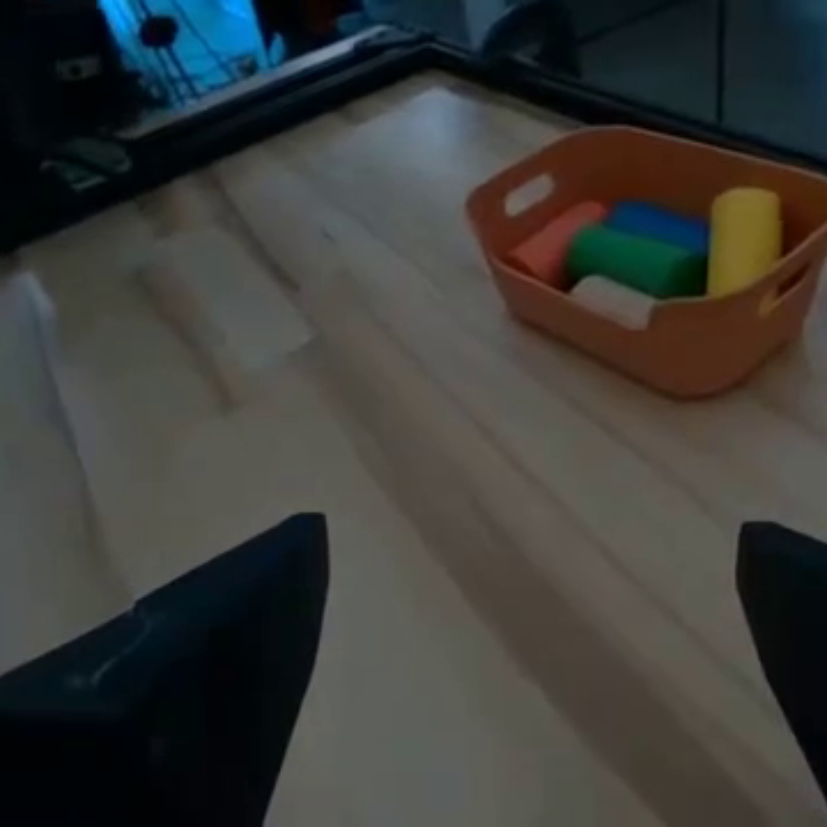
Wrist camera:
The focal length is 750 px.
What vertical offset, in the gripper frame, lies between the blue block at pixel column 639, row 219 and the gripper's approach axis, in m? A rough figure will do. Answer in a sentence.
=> In the gripper frame, the vertical correction needed to align with the blue block at pixel column 639, row 219 is 0.02 metres up.
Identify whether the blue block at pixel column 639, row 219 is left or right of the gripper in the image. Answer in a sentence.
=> Compared with the jaws, the blue block at pixel column 639, row 219 is off to the right.
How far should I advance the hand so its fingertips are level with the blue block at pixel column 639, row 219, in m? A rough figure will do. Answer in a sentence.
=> Counting only the direction the gripper points, the blue block at pixel column 639, row 219 is ahead of the jaw tips by 0.28 metres.
